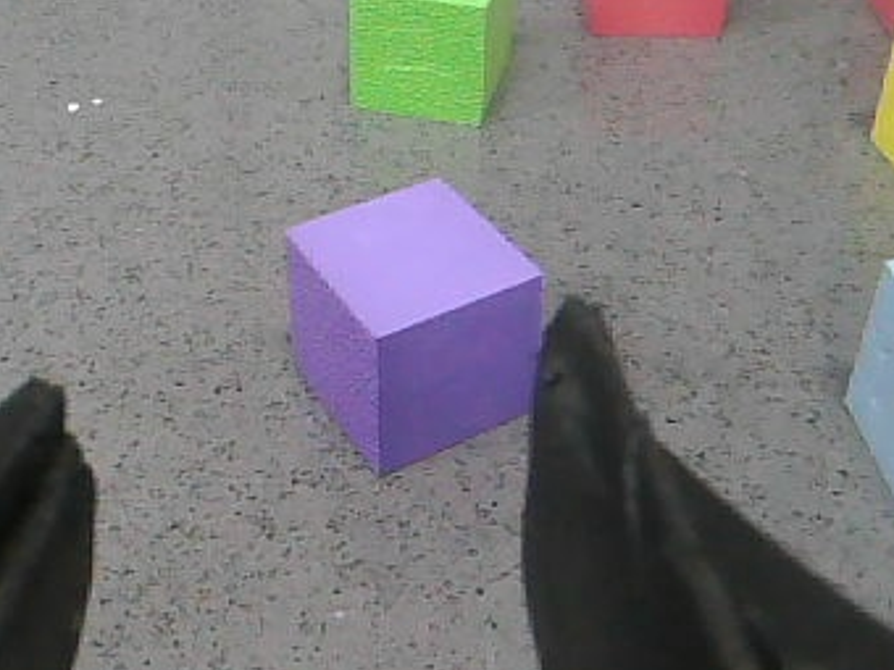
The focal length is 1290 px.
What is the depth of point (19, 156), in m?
0.563
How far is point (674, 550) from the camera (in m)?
0.090
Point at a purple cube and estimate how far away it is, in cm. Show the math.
Pixel: (419, 306)
Edges: (376, 199), (463, 439)
Size in the image = sqrt((463 - 376)^2 + (439 - 199)^2) = 255 px
Physical size: about 8.2 cm
Distance from the camera = focal length * physical size / size in the image = 1290 * 8.2 / 255 = 41.5 cm
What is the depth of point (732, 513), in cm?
9.3
